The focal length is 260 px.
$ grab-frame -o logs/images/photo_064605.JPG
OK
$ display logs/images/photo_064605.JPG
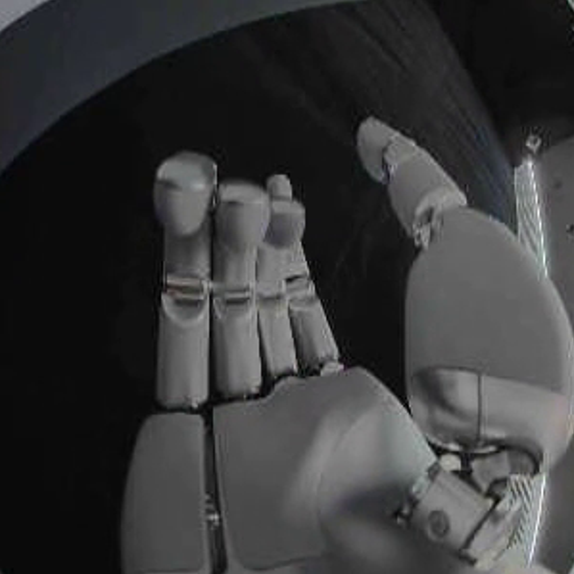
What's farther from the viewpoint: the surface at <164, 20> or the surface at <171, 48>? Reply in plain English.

the surface at <171, 48>

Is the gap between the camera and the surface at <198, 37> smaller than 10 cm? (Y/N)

N

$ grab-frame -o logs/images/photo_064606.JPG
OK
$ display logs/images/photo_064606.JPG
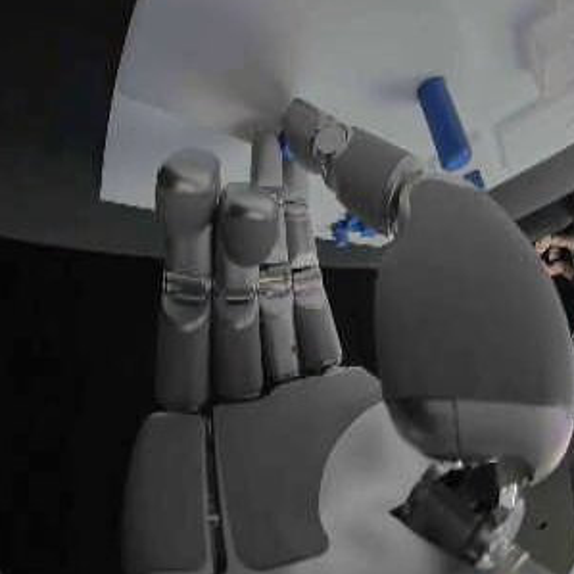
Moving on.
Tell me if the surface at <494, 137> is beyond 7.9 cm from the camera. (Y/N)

Y

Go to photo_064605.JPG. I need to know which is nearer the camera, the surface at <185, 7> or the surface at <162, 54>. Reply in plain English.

It's the surface at <185, 7>.

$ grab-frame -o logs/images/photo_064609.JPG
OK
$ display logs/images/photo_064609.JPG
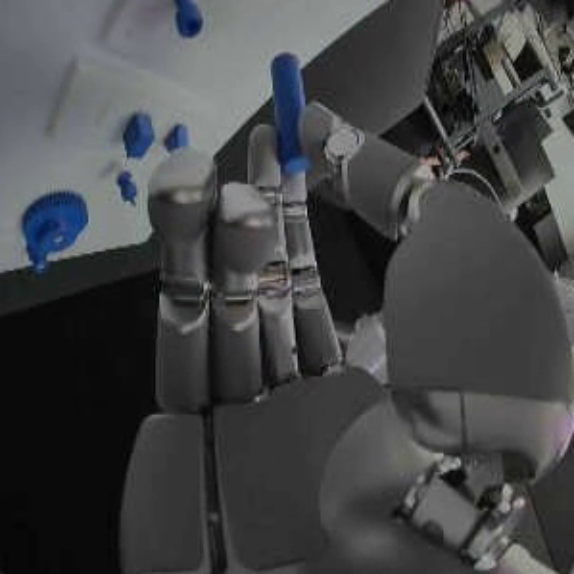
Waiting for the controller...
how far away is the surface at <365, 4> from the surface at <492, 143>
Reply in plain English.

Around 111.9 cm.

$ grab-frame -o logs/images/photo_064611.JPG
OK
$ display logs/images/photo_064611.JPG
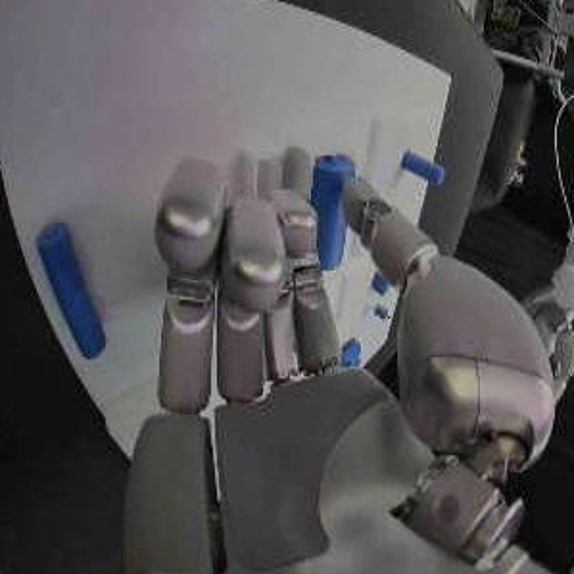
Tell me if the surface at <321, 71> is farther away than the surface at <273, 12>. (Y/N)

Y

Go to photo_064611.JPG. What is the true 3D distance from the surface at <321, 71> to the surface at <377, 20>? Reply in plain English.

Best guess: 6.5 cm.

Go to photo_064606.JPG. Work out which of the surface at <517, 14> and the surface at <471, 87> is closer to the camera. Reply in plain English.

the surface at <517, 14>

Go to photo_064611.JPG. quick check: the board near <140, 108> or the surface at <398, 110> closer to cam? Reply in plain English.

The board near <140, 108>, it seems.

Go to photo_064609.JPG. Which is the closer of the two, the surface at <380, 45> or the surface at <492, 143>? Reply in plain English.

Looks like the surface at <380, 45>.

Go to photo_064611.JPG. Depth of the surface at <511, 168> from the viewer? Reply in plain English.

The surface at <511, 168> sits about 97.3 cm away.

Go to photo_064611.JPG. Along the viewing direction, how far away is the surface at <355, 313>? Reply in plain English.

31.0 cm, roughly.

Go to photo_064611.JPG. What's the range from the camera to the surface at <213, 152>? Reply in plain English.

About 11.8 cm from the camera.

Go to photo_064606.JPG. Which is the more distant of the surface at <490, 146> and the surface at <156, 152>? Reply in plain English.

The surface at <490, 146>, by depth.

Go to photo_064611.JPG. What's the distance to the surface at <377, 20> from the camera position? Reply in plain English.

About 13.3 cm.

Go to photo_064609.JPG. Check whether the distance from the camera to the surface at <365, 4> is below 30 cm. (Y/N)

Y

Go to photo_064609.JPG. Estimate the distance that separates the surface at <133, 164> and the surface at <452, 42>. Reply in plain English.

Just about 128.6 cm.

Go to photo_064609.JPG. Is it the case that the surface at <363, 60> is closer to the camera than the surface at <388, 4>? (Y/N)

N

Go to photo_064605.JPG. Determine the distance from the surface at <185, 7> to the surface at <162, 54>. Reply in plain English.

It comes to 5.8 cm.

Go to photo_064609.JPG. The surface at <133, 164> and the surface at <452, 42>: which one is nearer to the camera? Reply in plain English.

The surface at <133, 164>.

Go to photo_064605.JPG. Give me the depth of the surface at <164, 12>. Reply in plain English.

I'd say 19.3 cm.

